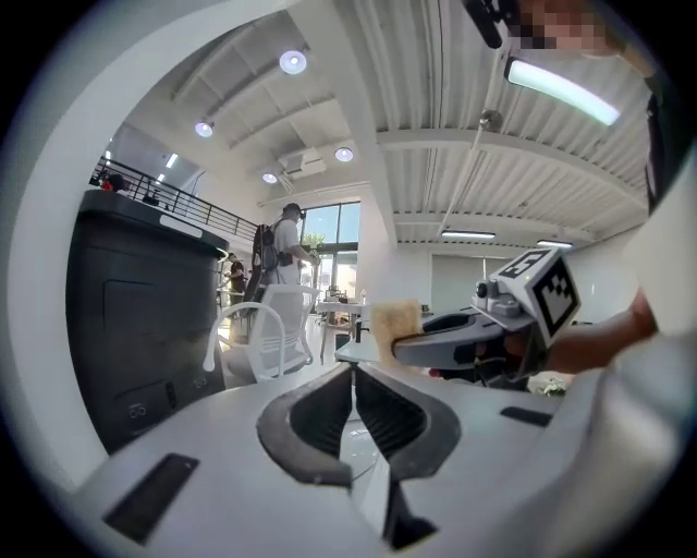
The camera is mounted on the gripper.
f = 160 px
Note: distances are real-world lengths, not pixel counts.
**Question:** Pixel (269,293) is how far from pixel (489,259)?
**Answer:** 556 cm

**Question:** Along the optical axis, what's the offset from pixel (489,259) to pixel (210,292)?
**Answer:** -348 cm

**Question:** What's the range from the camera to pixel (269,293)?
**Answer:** 71 cm

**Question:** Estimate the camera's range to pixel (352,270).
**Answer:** 529 cm

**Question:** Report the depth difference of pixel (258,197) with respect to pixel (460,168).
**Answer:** 418 cm

